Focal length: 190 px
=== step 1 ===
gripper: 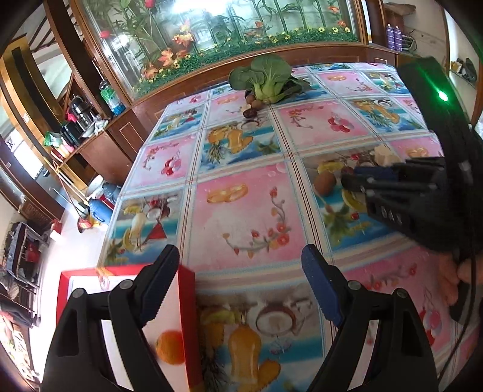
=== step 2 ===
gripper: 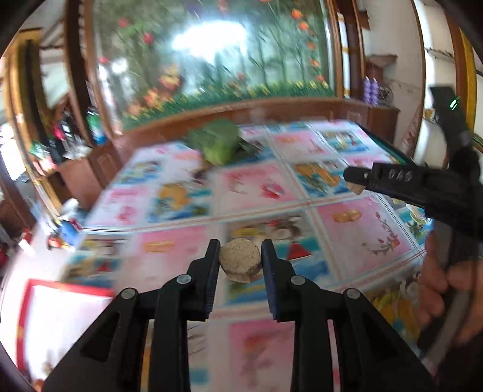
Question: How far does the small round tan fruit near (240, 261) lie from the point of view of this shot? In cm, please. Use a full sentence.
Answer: From the viewpoint of this photo, the small round tan fruit near (240, 261) is 10.5 centimeters away.

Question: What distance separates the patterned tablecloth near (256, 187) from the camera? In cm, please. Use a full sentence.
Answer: The patterned tablecloth near (256, 187) lies at roughly 32.4 centimeters from the camera.

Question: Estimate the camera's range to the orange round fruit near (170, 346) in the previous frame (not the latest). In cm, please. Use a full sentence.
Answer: The depth of the orange round fruit near (170, 346) in the previous frame (not the latest) is 9.7 centimeters.

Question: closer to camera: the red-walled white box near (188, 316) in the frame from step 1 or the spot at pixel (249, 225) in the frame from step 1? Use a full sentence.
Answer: The red-walled white box near (188, 316) in the frame from step 1 and the spot at pixel (249, 225) in the frame from step 1 differ in depth, and the closer of them is the red-walled white box near (188, 316) in the frame from step 1.

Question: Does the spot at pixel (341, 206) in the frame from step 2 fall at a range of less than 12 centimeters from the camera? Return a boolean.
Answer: False

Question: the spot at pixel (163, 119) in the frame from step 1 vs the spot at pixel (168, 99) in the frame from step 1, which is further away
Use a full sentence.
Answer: Between the spot at pixel (163, 119) in the frame from step 1 and the spot at pixel (168, 99) in the frame from step 1, the more distant from the lens is the spot at pixel (168, 99) in the frame from step 1.

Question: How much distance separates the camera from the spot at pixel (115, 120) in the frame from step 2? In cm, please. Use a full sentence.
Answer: The spot at pixel (115, 120) in the frame from step 2 sits 104.9 centimeters from the camera.

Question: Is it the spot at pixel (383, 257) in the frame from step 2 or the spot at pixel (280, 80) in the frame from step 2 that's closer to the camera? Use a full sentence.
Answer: Of the two, the spot at pixel (383, 257) in the frame from step 2 and the spot at pixel (280, 80) in the frame from step 2, the one nearest the camera is the spot at pixel (383, 257) in the frame from step 2.

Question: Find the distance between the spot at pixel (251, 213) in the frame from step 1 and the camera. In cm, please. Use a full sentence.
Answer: Looking through the camera, the spot at pixel (251, 213) in the frame from step 1 is about 19.4 centimeters away.

